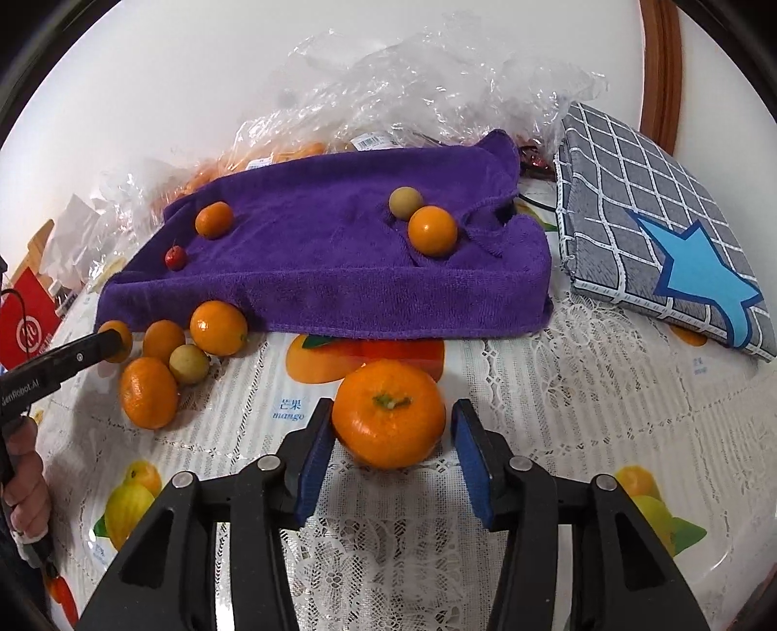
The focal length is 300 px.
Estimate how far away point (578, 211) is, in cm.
19.1
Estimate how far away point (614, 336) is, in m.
0.138
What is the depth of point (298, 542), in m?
0.093
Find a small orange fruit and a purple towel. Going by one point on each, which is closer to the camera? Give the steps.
Small orange fruit: pixel (432, 231), depth ≈ 17.4 cm
Purple towel: pixel (314, 255), depth ≈ 20.5 cm
Depths: 17.4 < 20.5
Answer: small orange fruit
